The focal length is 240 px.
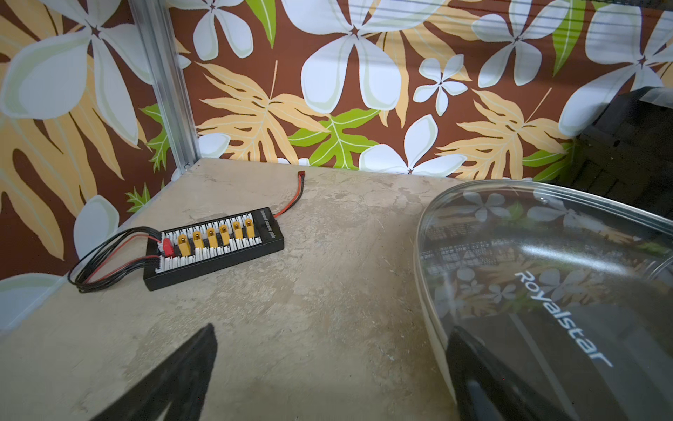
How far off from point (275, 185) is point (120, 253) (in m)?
0.22

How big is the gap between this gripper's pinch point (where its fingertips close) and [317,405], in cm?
11.7

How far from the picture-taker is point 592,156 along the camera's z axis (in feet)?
1.41

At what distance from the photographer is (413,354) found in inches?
8.14

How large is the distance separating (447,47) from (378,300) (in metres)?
0.41

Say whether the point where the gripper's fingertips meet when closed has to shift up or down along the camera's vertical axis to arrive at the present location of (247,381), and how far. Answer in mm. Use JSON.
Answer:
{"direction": "down", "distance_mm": 75}

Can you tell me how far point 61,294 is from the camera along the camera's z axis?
0.728 feet

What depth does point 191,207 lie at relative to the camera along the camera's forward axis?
13.47 inches

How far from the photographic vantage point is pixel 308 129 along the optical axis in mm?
484

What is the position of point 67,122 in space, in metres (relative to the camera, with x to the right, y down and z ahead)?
(-0.315, -0.093, 0.278)

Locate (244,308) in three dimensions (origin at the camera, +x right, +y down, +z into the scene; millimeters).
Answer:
(-87, 92, 228)

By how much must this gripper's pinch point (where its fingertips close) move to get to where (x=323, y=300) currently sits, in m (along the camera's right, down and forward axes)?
(-0.012, 0.039, 0.146)

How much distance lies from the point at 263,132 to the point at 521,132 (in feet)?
1.74

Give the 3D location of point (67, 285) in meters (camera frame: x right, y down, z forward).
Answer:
(-0.260, 0.072, 0.230)

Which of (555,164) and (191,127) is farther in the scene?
(555,164)

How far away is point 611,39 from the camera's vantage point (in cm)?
39.6

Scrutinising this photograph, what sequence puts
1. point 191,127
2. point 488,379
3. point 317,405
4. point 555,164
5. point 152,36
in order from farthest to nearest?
point 555,164, point 191,127, point 152,36, point 317,405, point 488,379

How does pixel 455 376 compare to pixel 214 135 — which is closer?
pixel 455 376

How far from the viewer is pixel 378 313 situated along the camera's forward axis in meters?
0.23

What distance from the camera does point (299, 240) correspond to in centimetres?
30.6

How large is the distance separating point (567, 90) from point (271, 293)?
608 mm

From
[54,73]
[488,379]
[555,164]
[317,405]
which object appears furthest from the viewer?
[555,164]

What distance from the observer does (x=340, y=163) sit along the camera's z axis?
52.1 cm

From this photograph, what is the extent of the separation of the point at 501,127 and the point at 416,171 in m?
0.18

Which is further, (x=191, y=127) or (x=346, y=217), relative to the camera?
(x=191, y=127)

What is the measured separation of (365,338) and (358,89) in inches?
15.39

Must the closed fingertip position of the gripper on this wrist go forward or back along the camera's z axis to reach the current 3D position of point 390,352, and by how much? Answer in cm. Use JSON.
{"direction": "forward", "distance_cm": 11.1}
